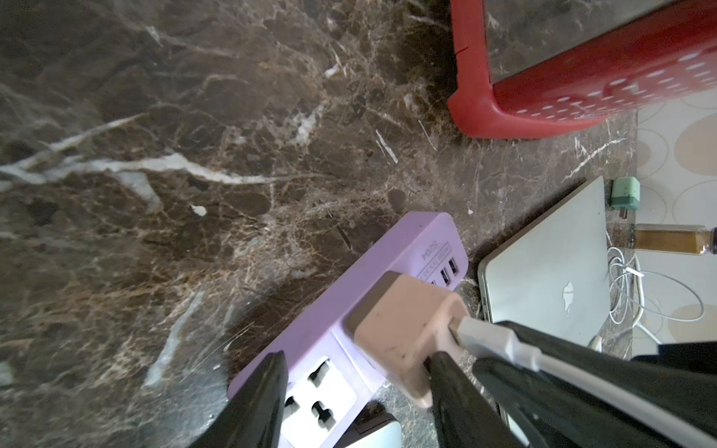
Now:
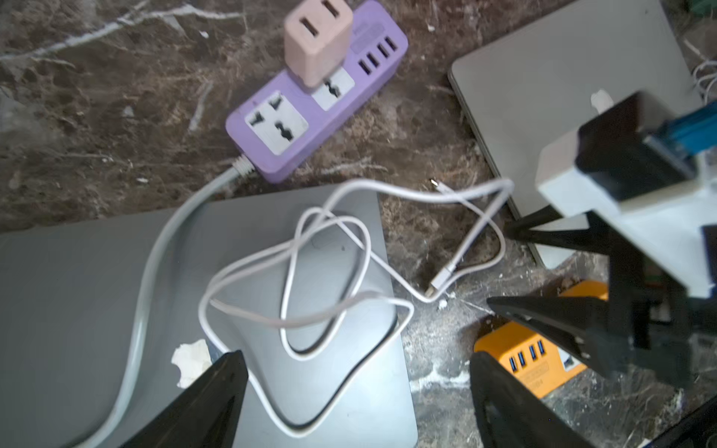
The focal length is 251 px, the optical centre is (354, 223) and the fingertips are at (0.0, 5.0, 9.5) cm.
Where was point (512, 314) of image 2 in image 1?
out of view
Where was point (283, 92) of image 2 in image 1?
[332, 357]
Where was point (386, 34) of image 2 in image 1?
[451, 256]
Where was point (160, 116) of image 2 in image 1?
[82, 371]
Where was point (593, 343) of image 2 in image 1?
out of view
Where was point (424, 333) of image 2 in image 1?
out of view
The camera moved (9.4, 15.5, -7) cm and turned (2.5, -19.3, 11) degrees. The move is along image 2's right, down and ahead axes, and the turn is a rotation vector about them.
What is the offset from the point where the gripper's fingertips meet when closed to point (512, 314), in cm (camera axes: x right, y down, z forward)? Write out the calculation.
Match in image 1: out of view, so can't triangulate
Depth ≈ 19.2 cm
Right of the camera ≈ 12.1 cm
Down from the camera ≈ 6.5 cm
From the fingertips = (right, down, depth) - fingertips = (12.1, 6.5, 19.2) - (0.0, 5.0, 9.5) = (12.1, 1.5, 9.7) cm
If I closed now, would that point be between the fingertips? no
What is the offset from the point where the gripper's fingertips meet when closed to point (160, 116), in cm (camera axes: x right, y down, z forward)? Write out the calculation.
Match in image 1: (82, 371)
Lens distortion: small
With the camera's turn undone = (82, 371) rotated by (-2.5, 19.3, -11) degrees = (241, 384)
Shift in y = 384 - 116 = 268 px
Pixels from centre = 384 - 223 = 161 px
Depth = (focal length · move down - pixels from centre · move ahead) / shift = (251 · 15.5 - 161 · (-7)) / 268 = (3890.5 - (-1127)) / 268 = 5017.5 / 268 = 18.7 cm
Right of the camera ≈ -14.5 cm
Down from the camera ≈ -7.5 cm
From the fingertips = (right, down, depth) - fingertips = (-14.5, -7.5, 18.7) - (0.0, 5.0, 9.5) = (-14.5, -12.5, 9.2) cm
If I closed now, would that point be between the fingertips? no
